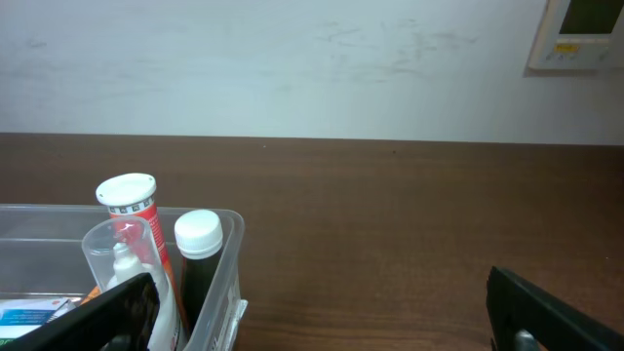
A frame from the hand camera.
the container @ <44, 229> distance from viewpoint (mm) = 276
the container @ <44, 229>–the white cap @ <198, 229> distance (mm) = 177
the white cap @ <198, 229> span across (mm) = 29
